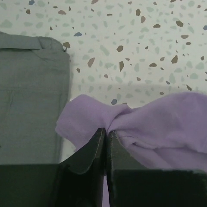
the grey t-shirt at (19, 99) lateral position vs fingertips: left: 20.2 centimeters
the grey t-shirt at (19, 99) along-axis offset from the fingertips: 17.1 centimeters
